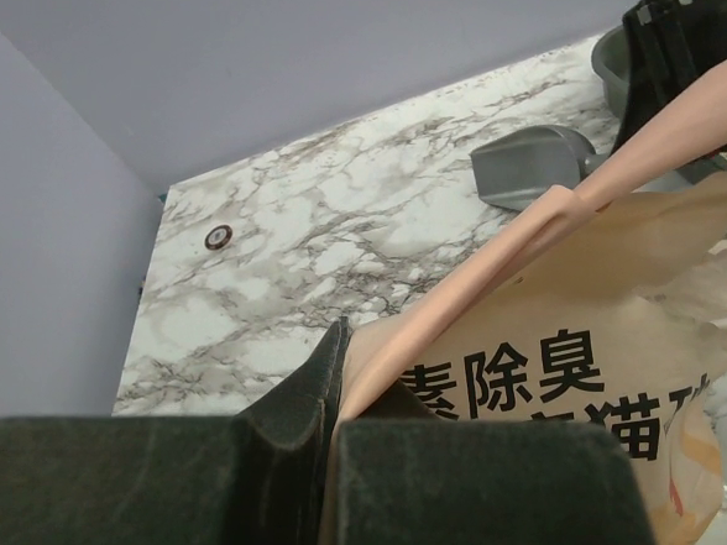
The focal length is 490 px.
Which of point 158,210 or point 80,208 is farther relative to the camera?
point 158,210

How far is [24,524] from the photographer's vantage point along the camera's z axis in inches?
1.19

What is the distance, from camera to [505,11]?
1.997 ft

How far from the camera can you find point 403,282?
1.606ft

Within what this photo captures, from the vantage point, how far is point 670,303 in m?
0.146

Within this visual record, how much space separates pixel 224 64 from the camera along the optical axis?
63.3 cm

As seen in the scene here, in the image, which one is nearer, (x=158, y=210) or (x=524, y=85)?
(x=524, y=85)

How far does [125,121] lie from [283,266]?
340 mm

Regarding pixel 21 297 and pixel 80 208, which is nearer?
pixel 21 297

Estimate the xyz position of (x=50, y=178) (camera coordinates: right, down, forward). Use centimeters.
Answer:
(-37.8, -11.3, 58.4)

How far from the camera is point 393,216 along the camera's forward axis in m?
0.550

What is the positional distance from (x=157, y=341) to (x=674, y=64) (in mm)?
543

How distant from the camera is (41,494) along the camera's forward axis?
31 millimetres

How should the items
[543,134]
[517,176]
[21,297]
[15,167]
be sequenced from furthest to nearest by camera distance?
[15,167]
[21,297]
[517,176]
[543,134]

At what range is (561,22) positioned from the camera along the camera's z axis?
24.55 inches

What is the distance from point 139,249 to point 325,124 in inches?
12.69

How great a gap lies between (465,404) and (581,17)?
0.653 meters

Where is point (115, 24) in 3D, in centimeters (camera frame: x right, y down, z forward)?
(-29.9, -29.9, 58.3)

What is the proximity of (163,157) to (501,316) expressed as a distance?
705 mm

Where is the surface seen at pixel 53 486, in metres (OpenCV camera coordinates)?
(-0.020, 0.014, 0.032)

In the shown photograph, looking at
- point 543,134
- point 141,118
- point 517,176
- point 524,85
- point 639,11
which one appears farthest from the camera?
point 141,118

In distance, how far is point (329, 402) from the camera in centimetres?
8.7

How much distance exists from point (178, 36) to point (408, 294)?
435 mm
